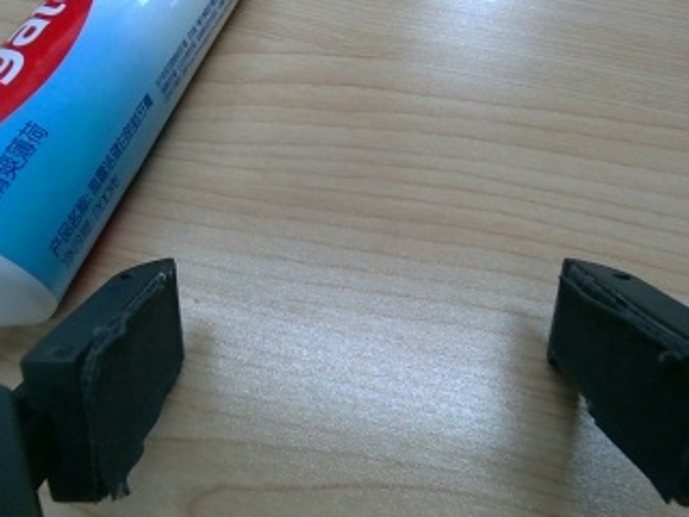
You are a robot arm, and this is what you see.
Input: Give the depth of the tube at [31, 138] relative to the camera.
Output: 8.9 centimetres
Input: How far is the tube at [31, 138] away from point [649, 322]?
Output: 11.2 centimetres
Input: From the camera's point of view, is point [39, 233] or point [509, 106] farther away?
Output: point [509, 106]
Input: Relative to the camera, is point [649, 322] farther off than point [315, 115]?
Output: no
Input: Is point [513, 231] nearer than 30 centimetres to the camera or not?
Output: yes
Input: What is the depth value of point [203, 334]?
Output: 10.7 centimetres
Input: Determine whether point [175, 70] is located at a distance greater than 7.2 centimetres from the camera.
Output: yes
